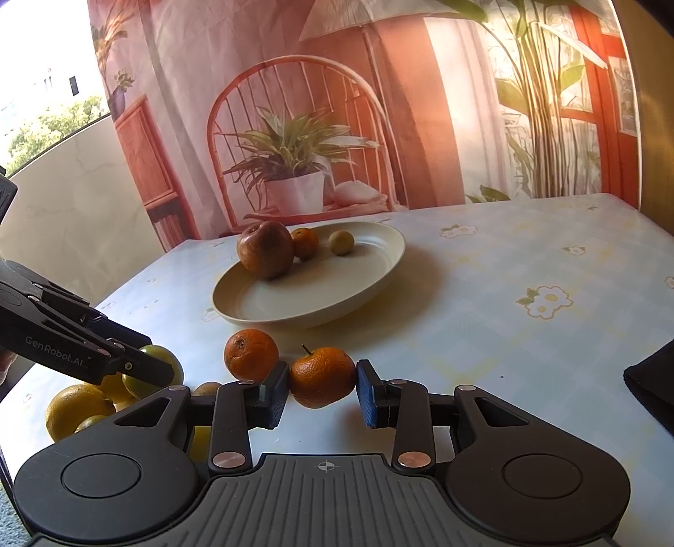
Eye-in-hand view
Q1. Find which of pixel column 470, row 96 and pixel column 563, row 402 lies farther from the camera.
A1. pixel column 470, row 96

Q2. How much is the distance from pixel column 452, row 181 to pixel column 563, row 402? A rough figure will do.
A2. about 482 mm

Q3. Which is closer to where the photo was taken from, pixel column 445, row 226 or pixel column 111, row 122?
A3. pixel column 445, row 226

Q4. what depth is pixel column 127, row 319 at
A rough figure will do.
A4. about 386 mm

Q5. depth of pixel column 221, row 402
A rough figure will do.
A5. about 83 mm

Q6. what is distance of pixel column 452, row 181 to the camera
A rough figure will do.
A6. about 512 mm

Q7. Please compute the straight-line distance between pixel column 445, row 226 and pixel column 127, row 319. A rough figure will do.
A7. about 444 mm

